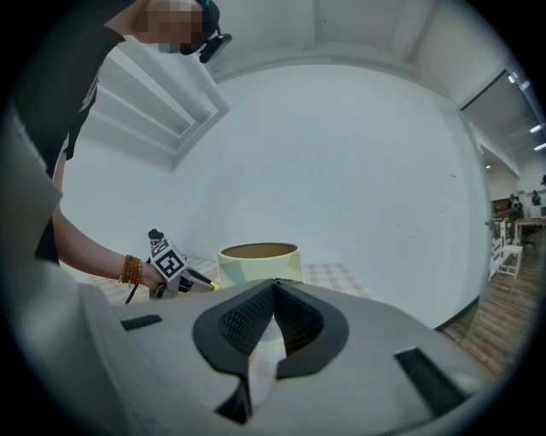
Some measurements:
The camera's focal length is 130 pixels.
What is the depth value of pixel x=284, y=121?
It's about 73.3 cm away.
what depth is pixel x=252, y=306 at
Approximately 7.0 cm.
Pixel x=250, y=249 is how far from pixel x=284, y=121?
It comes to 82.4 cm.
